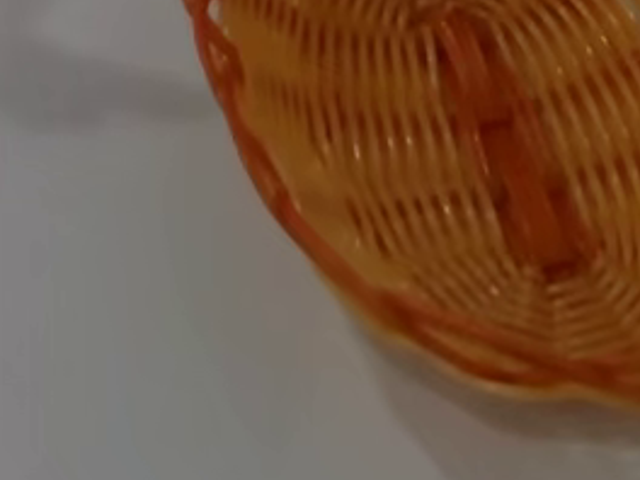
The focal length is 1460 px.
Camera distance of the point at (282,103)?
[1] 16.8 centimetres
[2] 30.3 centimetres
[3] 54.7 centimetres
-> [2]
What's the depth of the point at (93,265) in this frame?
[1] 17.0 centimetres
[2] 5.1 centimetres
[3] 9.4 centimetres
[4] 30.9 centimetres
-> [4]
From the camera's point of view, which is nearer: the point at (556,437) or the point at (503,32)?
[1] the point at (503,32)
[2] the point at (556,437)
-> [2]
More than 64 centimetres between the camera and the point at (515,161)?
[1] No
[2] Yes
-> [1]
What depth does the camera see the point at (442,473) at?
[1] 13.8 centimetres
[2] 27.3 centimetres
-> [2]
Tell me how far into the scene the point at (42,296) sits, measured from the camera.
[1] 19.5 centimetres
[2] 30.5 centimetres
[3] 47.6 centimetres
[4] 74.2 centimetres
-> [2]
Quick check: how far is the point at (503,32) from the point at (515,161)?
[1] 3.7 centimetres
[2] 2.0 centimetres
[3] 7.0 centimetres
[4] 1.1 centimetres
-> [1]
